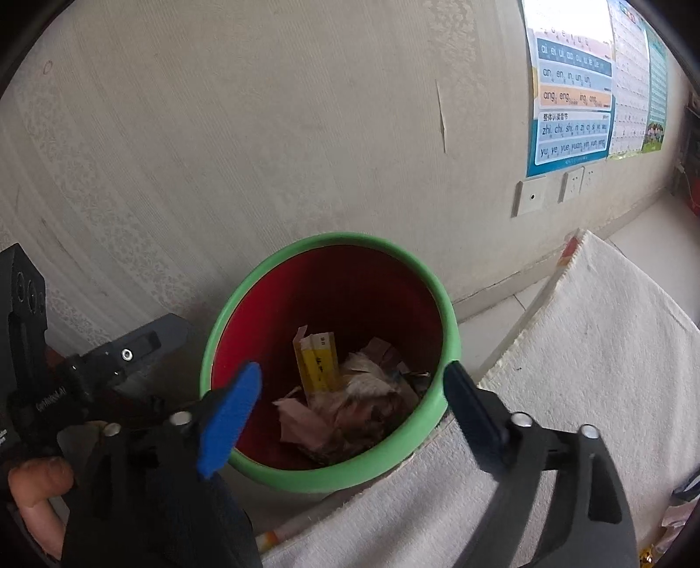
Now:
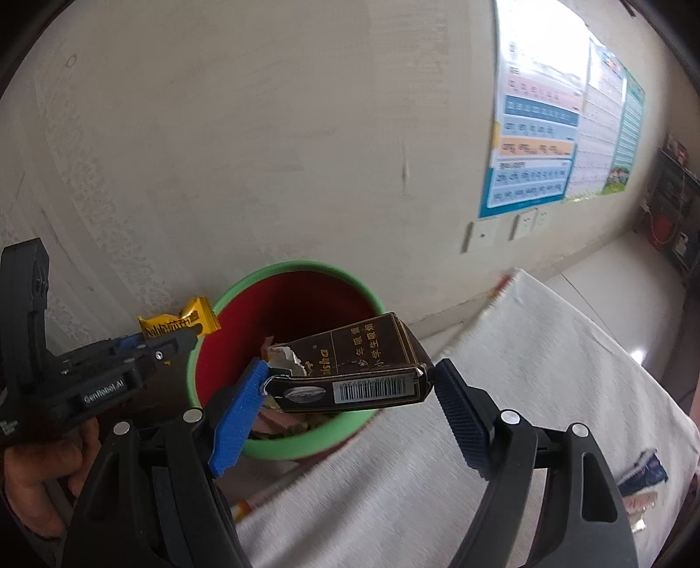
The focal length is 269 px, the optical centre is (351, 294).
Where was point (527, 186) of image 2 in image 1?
[572, 141]
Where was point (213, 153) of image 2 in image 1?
[213, 122]
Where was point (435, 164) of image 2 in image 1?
[475, 114]
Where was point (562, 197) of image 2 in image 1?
[607, 154]
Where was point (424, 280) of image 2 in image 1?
[474, 250]
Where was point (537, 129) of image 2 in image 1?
[575, 77]
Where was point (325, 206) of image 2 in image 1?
[355, 169]
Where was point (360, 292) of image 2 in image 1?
[408, 266]
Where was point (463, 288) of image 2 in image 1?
[515, 257]
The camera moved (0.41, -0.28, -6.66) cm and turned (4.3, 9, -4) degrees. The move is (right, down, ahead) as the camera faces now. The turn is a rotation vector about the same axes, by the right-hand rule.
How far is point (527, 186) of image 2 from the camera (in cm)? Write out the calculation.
Match in image 1: (572, 141)
Lens distortion: too large to triangulate
Depth by eye: about 51.3 cm
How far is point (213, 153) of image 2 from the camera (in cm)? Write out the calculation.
Match in image 1: (213, 122)
Lens distortion: too large to triangulate
Depth by eye: about 28.1 cm
